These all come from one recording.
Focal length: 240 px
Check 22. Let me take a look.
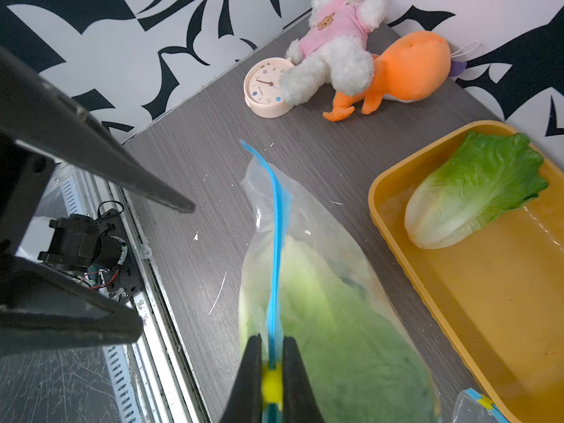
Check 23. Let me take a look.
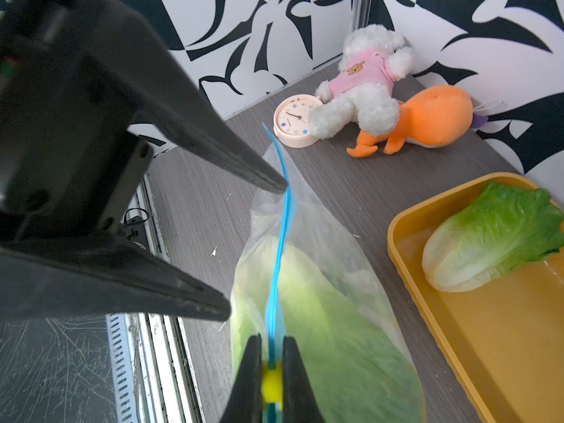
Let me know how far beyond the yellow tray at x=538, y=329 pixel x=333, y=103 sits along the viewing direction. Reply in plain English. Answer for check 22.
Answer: Around 146 millimeters deeper.
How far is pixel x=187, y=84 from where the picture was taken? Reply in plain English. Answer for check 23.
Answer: It's 84 millimeters away.
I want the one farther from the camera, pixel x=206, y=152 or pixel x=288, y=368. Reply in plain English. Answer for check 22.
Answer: Probably pixel x=206, y=152.
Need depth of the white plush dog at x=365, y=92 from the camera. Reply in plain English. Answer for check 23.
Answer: I'd estimate 476 millimeters.
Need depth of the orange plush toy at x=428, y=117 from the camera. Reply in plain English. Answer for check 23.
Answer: It's about 440 millimeters away.
